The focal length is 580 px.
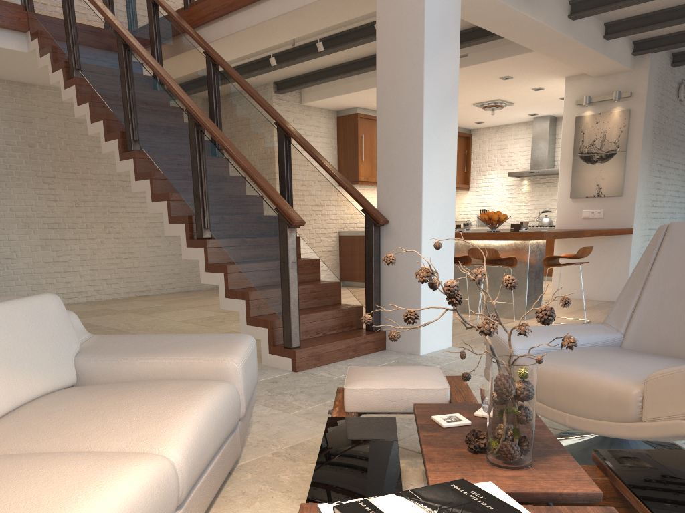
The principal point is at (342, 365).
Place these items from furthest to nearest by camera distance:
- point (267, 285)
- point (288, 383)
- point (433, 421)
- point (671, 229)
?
1. point (267, 285)
2. point (288, 383)
3. point (671, 229)
4. point (433, 421)

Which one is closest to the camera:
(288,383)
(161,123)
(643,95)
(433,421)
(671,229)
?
(433,421)

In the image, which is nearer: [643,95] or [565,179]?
[643,95]

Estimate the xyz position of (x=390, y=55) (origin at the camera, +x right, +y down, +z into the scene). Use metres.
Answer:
(0.36, -2.28, 4.28)

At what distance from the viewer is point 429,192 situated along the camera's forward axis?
14.3 feet

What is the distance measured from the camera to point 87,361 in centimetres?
243

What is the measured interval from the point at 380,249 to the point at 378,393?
2668 millimetres

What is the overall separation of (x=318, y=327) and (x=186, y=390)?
2.53 metres

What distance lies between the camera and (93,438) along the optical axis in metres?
1.71

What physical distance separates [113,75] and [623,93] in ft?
18.8

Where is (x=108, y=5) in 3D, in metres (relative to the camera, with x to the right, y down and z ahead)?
(-2.67, -4.11, 6.66)

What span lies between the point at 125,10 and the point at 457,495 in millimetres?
7262

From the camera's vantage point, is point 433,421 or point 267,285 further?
point 267,285

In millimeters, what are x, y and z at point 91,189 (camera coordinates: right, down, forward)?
(-3559, -2493, 8263)

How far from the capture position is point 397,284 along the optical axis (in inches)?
182

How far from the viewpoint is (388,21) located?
4248mm

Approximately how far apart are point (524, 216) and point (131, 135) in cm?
794

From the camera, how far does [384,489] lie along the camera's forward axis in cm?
156

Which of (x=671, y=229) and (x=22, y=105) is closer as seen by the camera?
(x=671, y=229)

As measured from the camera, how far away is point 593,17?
19.5 feet

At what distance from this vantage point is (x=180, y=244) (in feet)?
30.9

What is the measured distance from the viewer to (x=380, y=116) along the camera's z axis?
4.45 meters

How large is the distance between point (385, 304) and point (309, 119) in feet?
17.8
